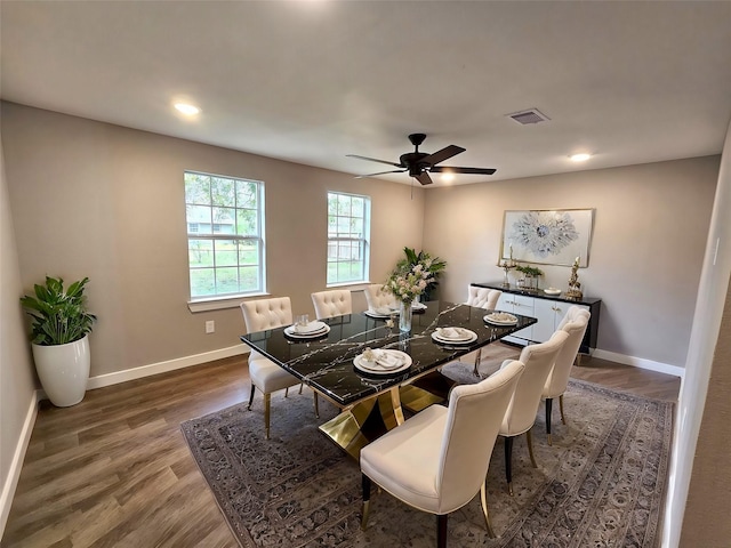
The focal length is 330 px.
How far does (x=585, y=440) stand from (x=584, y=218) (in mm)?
2922

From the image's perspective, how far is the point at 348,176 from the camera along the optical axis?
494cm

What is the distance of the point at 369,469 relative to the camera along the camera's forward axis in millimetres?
1613

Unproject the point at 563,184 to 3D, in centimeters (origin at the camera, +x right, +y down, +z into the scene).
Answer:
(269, -122, 442)

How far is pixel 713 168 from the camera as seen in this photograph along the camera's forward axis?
3.38 m

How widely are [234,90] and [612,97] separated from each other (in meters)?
2.48

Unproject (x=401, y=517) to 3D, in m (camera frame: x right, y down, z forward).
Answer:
(0.19, 1.31, 1.76)

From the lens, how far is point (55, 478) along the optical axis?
197 cm

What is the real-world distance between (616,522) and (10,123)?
485cm

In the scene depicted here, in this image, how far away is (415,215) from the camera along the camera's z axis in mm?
5996

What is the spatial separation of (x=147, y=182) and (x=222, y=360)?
2074 millimetres

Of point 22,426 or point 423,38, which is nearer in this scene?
point 423,38

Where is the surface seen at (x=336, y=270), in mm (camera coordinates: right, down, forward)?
(-456, -63, 5109)

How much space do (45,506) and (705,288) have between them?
14.5ft

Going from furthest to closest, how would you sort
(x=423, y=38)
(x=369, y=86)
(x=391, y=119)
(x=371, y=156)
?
1. (x=371, y=156)
2. (x=391, y=119)
3. (x=369, y=86)
4. (x=423, y=38)

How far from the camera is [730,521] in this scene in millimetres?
872

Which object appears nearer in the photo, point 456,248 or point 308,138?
point 308,138

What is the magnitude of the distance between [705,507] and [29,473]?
3.25 m

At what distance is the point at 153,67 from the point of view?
1908 millimetres

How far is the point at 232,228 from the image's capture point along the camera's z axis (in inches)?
155

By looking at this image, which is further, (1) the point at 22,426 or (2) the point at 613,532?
(1) the point at 22,426

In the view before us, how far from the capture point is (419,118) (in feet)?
8.52

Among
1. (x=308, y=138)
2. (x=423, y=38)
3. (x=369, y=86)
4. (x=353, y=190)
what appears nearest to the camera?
(x=423, y=38)
